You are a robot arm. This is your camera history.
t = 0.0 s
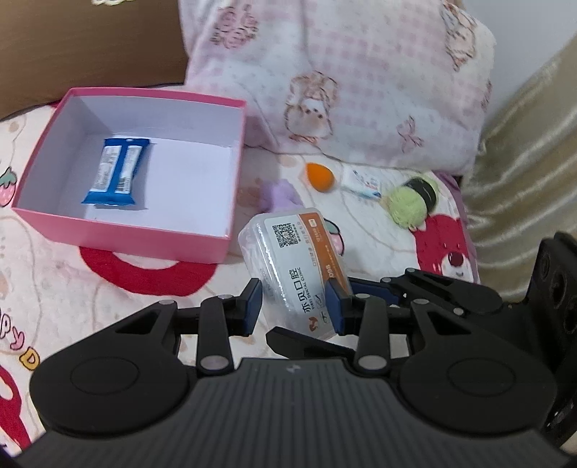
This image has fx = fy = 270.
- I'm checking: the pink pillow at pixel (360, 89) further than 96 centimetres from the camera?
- no
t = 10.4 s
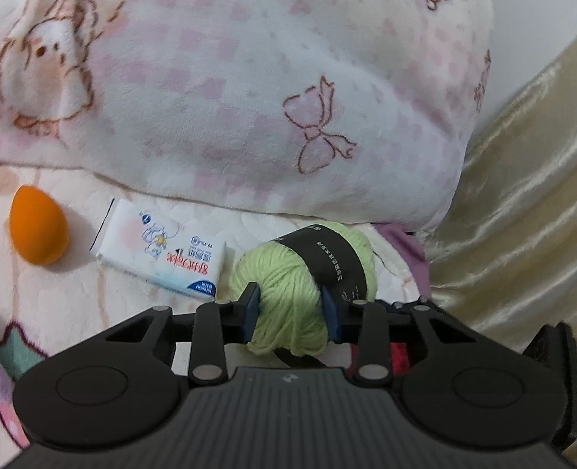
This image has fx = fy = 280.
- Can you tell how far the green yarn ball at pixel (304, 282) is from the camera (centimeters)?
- ~16.3 centimetres
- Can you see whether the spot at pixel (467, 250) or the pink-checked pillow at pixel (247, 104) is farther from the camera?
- the spot at pixel (467, 250)
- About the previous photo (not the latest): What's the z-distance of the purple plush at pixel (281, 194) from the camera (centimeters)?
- ~44.3 centimetres
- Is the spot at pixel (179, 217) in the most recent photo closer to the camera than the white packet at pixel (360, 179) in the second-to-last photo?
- yes
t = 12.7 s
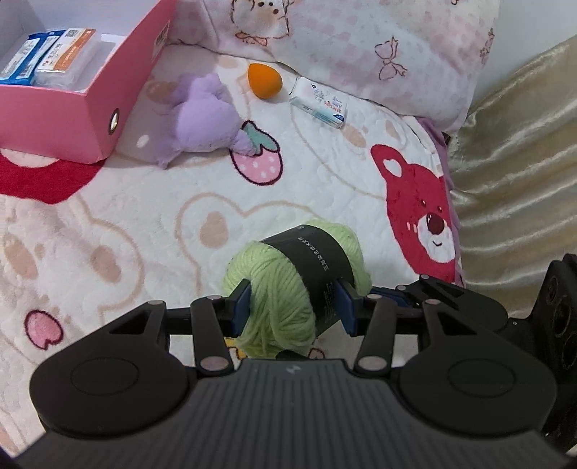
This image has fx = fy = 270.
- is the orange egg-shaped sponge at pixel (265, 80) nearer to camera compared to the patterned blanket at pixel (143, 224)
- no
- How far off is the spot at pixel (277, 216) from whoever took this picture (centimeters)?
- ~27.8 centimetres
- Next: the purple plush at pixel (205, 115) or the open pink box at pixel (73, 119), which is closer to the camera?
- the open pink box
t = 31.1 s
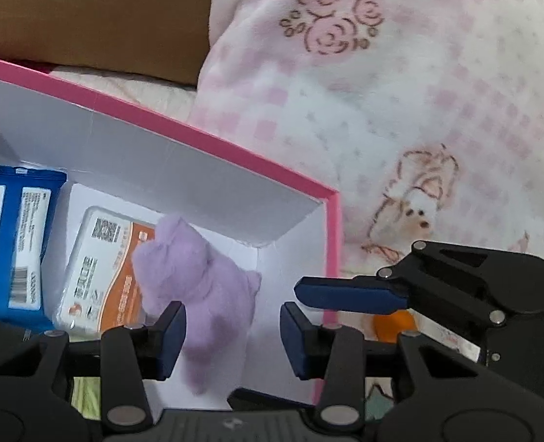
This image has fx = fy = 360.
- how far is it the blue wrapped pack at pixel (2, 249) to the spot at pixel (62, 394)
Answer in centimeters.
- ~18.2 centimetres
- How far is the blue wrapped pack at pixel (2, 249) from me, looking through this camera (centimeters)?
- ~19.2 centimetres
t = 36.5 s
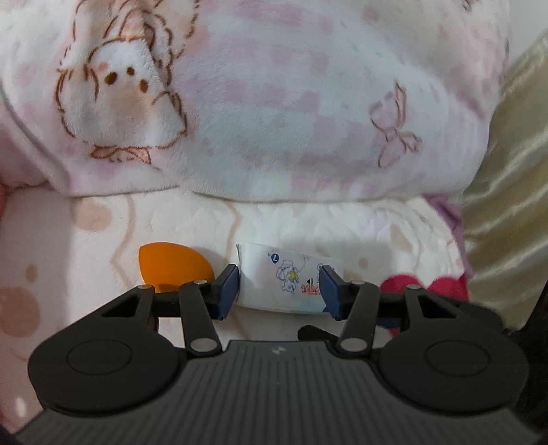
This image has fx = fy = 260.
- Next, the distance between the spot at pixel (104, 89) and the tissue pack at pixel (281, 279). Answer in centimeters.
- ~15.6 centimetres
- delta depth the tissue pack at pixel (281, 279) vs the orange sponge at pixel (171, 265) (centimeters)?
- ~2.4 centimetres
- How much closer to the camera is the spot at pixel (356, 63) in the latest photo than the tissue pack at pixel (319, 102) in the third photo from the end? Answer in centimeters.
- 18.1 centimetres
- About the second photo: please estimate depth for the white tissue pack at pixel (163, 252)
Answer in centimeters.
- ~16.9 centimetres
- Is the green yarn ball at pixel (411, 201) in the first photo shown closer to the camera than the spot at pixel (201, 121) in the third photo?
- no
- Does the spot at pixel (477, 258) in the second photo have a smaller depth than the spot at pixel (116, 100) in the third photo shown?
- no
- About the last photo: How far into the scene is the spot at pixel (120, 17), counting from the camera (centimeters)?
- ~9.2 centimetres
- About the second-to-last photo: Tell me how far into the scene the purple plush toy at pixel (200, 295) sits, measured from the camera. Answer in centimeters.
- ~22.5 centimetres
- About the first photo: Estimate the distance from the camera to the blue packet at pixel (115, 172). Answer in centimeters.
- ~35.9 centimetres
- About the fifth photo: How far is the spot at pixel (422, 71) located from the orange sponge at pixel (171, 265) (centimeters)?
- ~24.8 centimetres
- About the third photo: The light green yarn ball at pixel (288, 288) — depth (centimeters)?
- ~16.8 centimetres
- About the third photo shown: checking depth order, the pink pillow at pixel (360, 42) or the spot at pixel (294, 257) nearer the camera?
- the spot at pixel (294, 257)
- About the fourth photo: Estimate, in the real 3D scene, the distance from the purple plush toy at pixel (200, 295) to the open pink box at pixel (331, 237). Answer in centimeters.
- ~9.1 centimetres
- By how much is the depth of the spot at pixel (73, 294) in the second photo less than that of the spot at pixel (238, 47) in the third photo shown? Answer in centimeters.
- 18.9 centimetres
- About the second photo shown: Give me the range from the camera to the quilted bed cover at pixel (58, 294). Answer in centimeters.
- ~11.7 centimetres
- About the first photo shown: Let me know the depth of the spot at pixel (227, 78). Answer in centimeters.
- ~37.8 centimetres
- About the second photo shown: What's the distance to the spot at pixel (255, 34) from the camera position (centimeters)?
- ~15.3 centimetres
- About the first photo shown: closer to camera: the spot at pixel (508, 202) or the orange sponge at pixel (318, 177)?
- the orange sponge at pixel (318, 177)
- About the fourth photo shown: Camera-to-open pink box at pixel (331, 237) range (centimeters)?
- ~22.7 centimetres
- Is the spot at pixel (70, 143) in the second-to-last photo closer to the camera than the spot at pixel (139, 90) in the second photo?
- no
